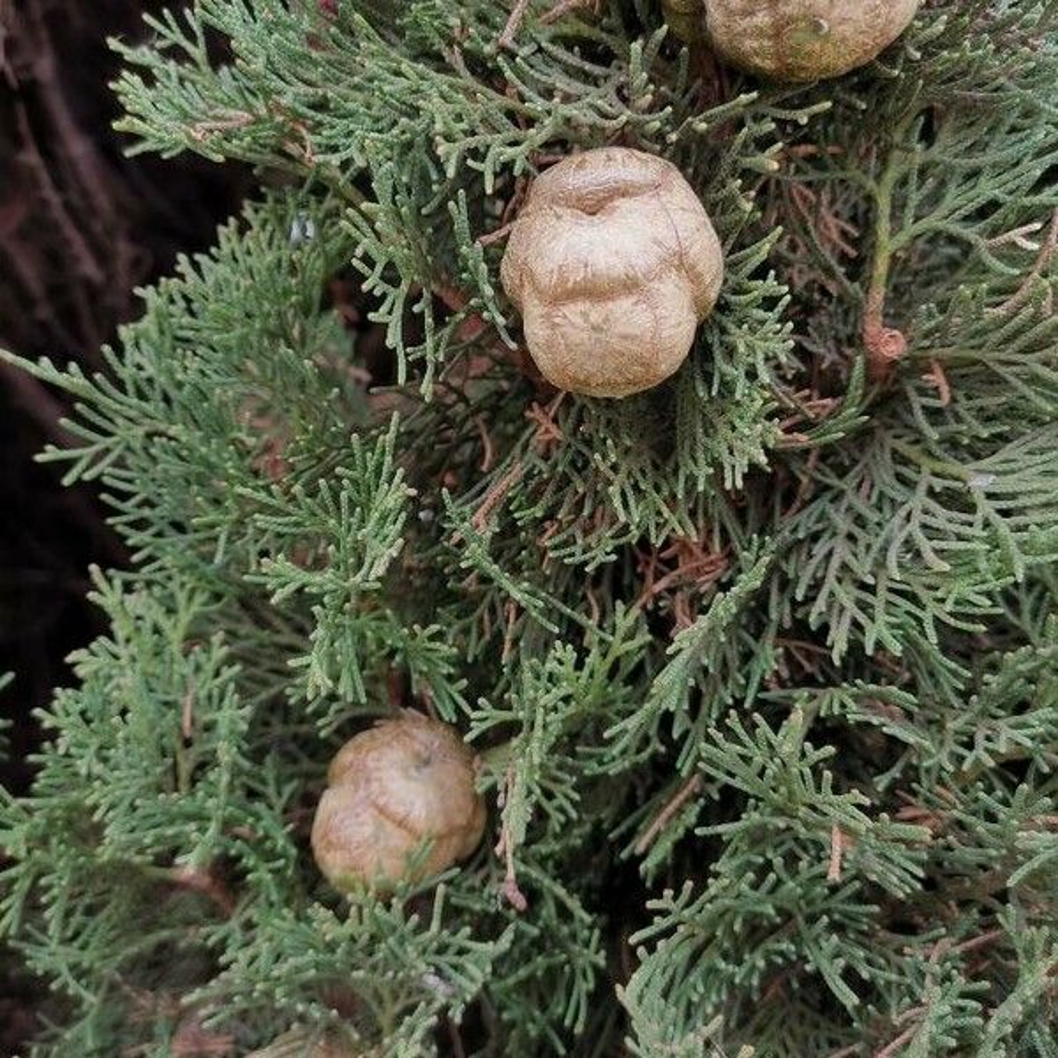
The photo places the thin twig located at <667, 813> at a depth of 28.2 cm.
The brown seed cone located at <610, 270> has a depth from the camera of 24.1 cm.
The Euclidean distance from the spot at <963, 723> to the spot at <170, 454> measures 13.2 cm.
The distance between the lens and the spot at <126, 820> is 28.5 cm.
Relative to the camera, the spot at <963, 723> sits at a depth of 27.0 cm.
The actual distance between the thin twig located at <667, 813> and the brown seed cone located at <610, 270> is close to 8.6 cm.
